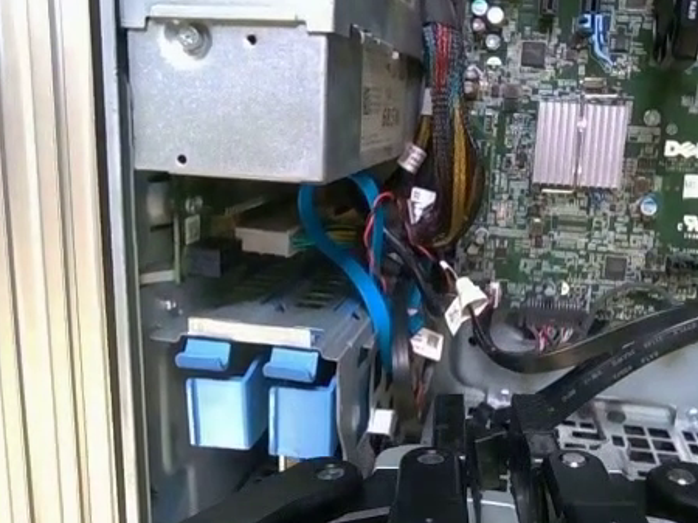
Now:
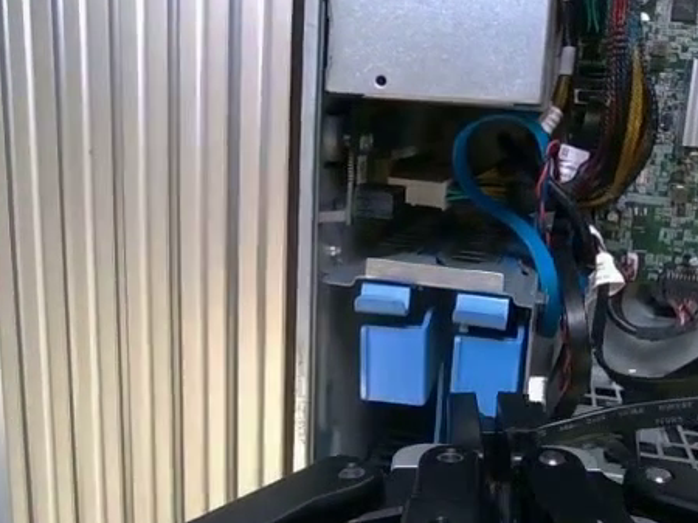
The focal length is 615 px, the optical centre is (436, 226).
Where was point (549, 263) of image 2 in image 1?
[381, 307]
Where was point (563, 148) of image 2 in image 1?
[415, 190]
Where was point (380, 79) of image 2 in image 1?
[181, 158]
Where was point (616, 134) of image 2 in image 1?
[446, 184]
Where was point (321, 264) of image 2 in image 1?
[153, 320]
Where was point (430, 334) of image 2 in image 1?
[253, 384]
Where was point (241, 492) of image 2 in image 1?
hidden
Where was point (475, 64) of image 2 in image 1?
[263, 145]
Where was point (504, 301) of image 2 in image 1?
[313, 355]
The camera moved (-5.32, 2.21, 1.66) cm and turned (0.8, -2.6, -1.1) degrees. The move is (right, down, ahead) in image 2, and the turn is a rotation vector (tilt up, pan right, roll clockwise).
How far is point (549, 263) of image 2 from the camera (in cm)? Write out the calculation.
Same point in image 1: (381, 307)
Lens distortion: small
With the camera's turn undone = (381, 307) rotated by (-0.8, 2.6, 1.1) degrees = (407, 315)
Parallax in x = 407 - 549 = -142 px
Pixels from centre = 407 - 436 = -29 px
Depth = (focal length * move right - pixels from centre * move ahead) / parallax = (615 * (-5.32) - (-29) * 1.66) / (-142) = (-3271.8 - (-48.14)) / (-142) = -3223.66 / (-142) = 22.7 cm
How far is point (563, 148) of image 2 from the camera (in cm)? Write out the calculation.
Same point in image 1: (415, 190)
Lens distortion: small
With the camera's turn undone = (415, 190) rotated by (-0.8, 2.6, 1.1) degrees = (444, 198)
Parallax in x = 444 - 563 = -119 px
Pixels from centre = 444 - 436 = 8 px
Depth = (focal length * move right - pixels from centre * move ahead) / parallax = (615 * (-5.32) - 8 * 1.66) / (-119) = (-3271.8 - 13.28) / (-119) = -3285.08 / (-119) = 27.6 cm
